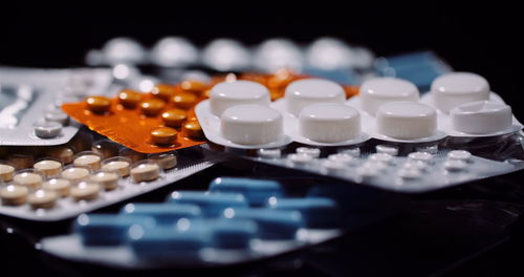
Question: I need the actual distance from the blue capsule at pixel [161, 212] to the spot at pixel [183, 134], not the on-screen one. Roughly is fine. Write numbers in words.
Answer: Forty-four millimetres.

Question: I need the actual distance from the pill at pixel [209, 200] to the round white tablet at pixel [252, 125], not the on-screen one. Roughly is fine. Write numbers in words.
Answer: Twenty-six millimetres.

Question: I need the actual distance from the spot at pixel [235, 216] to the spot at pixel [326, 185], not the on-screen one. Roughly is fine. Write numbers in words.
Answer: Twenty-five millimetres.

Question: What is the distance between the camera and the blue capsule at pixel [161, 212]? Roughly is fine. Write numbers in words.
Answer: Two hundred twenty-two millimetres.

Question: Depth to the spot at pixel [396, 175], please. Roughly is fine. Write numbers in words.
Answer: Two hundred thirty-one millimetres.

Question: For this image, determine the depth of the pill at pixel [209, 200]. Roughly is fine. Write numbers in words.
Answer: Two hundred twenty-eight millimetres.

Question: From the camera, how far is the round white tablet at pixel [252, 125]? Roughly is fine. Write numbers in words.
Answer: Two hundred forty-six millimetres.

